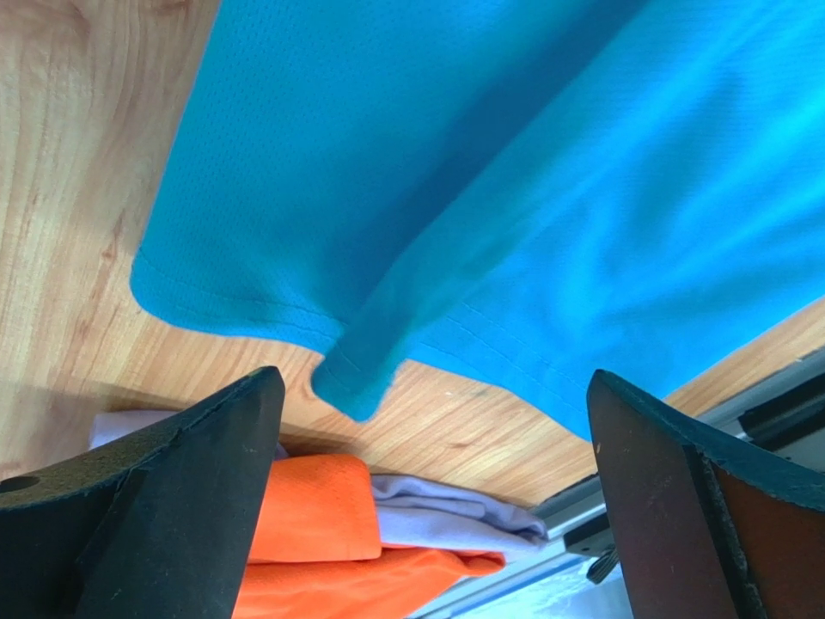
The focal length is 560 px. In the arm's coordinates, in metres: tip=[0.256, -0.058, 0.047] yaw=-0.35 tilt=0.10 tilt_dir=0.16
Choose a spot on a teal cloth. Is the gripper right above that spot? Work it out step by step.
Teal cloth: at (523, 192)
Spot straight below the gripper: (426, 281)
Offset right in the picture ≈ 0.023 m
Offset up in the picture ≈ 0.046 m
Picture right, in the arm's axes = (cos(yaw), sin(yaw)) = (cos(-0.35), sin(-0.35)) = (0.939, -0.343)
Picture up, in the arm's axes = (-sin(yaw), cos(yaw)) = (0.343, 0.939)
Move = offset right × picture right + offset up × picture up = 0.023 × (0.939, -0.343) + 0.046 × (0.343, 0.939) = (0.037, 0.035) m
New position = tip + move = (0.256, -0.058) + (0.037, 0.035) = (0.293, -0.023) m
Length of the move = √(0.037² + 0.035²) = 0.051 m
Lined up (within 0.02 m)? 0.051 ≥ 0.02, so no
